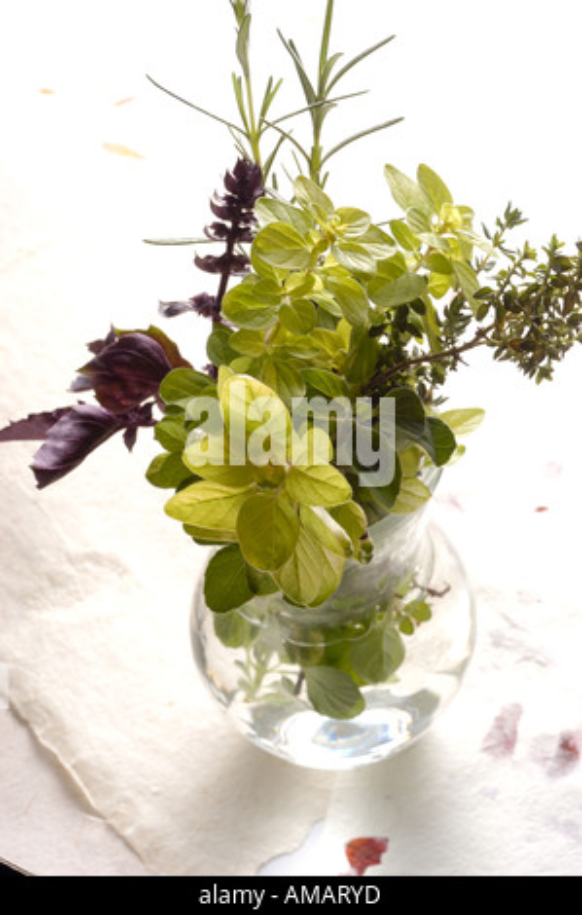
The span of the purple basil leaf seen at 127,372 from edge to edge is 2 cm.
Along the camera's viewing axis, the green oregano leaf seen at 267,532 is 52 cm out.
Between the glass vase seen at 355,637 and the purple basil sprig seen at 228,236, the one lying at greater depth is the glass vase.
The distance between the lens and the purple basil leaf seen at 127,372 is 56 cm.
